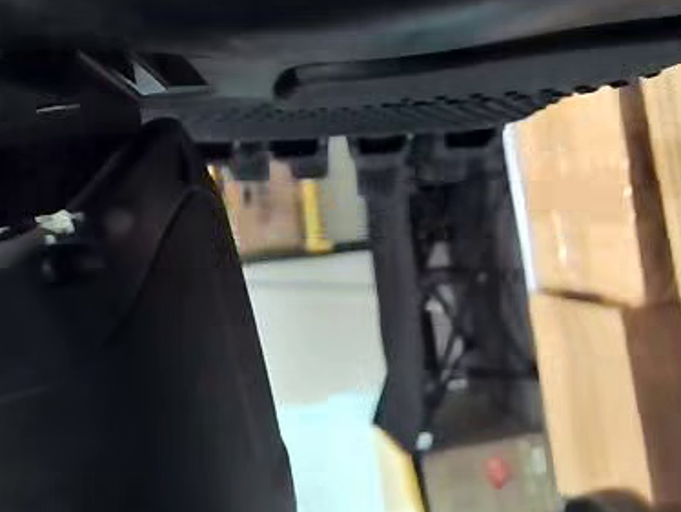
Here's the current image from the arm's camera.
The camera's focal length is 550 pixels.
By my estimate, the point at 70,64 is 6 cm from the camera.
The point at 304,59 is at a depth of 6 cm.
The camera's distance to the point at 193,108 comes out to 8 cm.
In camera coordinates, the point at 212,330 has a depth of 7 cm.
